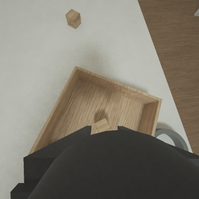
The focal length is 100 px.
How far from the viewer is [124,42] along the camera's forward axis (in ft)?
1.060

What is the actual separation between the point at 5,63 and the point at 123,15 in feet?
1.378

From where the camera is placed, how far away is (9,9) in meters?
0.328

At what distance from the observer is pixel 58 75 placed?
0.279m

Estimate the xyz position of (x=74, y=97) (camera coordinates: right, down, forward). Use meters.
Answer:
(-0.067, -0.005, 0.262)

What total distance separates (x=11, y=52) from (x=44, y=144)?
0.285 m

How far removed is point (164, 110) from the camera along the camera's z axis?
0.271 metres

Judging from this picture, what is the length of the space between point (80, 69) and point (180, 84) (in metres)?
1.333

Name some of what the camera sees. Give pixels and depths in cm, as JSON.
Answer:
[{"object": "bin", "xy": [96, 104], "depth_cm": 26.0}, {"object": "block", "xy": [102, 125], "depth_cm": 20.9}]

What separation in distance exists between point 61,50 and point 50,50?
0.034 meters

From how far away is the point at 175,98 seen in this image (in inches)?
42.30

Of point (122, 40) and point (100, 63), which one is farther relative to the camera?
point (122, 40)

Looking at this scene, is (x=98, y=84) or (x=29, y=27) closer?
(x=98, y=84)

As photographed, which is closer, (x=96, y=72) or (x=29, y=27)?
(x=96, y=72)

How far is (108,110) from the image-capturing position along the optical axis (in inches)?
10.16

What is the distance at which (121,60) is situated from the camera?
1.000ft

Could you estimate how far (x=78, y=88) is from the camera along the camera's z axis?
0.269 meters

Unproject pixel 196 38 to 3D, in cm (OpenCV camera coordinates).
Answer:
(131.3, -83.0, 132.2)
